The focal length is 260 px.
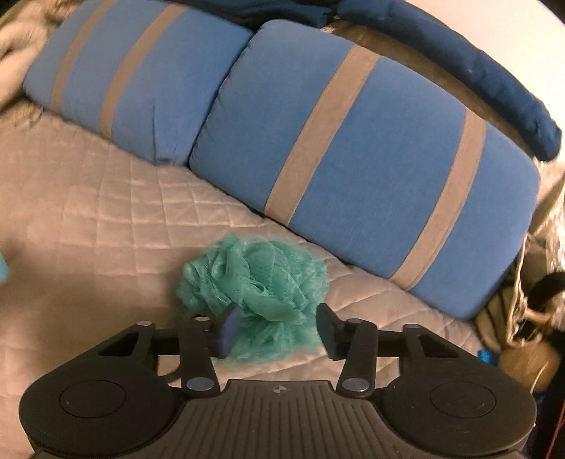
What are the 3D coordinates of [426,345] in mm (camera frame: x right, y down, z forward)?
(55, 38, 83)

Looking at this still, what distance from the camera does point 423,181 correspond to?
1.027ft

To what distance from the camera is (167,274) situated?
248mm

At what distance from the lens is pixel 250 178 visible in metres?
0.373

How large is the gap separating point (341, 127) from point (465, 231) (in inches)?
9.11

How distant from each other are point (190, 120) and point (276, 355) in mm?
372

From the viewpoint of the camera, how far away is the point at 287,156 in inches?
13.69

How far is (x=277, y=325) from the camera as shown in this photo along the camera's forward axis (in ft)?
0.574

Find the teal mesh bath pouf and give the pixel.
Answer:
[253, 279]

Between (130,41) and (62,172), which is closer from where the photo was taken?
(62,172)

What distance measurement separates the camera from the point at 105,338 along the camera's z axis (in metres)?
0.166

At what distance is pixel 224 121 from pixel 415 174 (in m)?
0.286

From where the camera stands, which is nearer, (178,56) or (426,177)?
(426,177)

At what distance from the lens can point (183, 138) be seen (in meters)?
0.389

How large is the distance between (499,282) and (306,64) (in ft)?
1.501

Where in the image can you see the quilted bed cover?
[106, 219]

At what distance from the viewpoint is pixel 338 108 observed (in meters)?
0.318

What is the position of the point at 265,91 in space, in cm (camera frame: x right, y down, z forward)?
(-2.0, -22.1, 33.6)

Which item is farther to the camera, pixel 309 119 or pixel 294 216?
pixel 294 216
